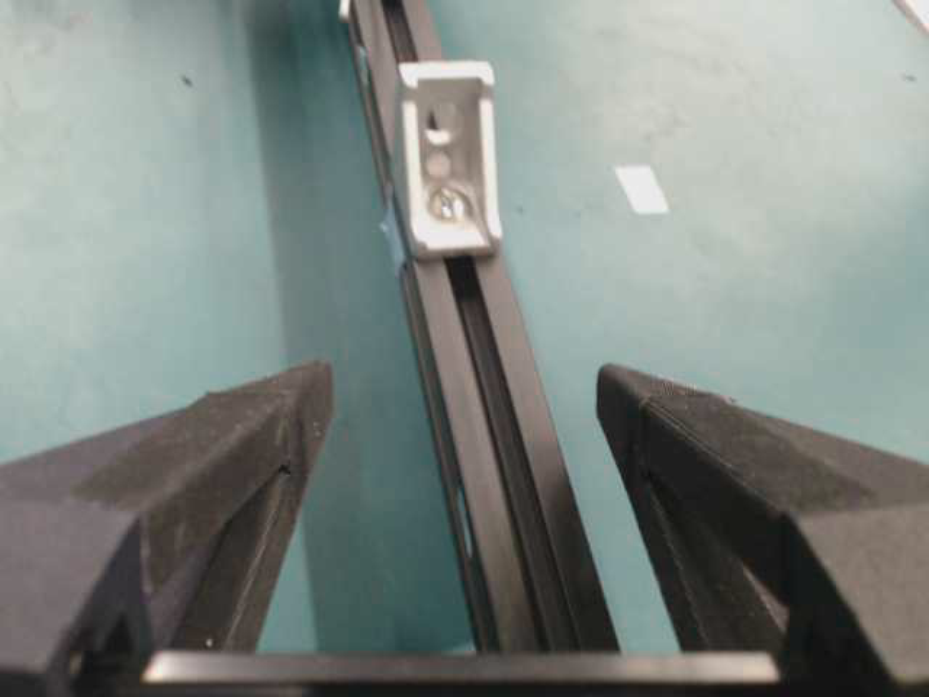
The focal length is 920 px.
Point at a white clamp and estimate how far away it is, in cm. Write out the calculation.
Location: (443, 144)
Opposite edges: (439, 61), (450, 254)
Size in the image = √((450 − 439)² + (254 − 61)²) = 193 px
Real size ≈ 3.8 cm
Distance from the camera = focal length × real size / size in the image = 920 × 3.8 / 193 = 18.1 cm
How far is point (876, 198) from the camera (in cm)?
27.4
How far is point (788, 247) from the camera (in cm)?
25.7
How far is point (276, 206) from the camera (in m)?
0.245
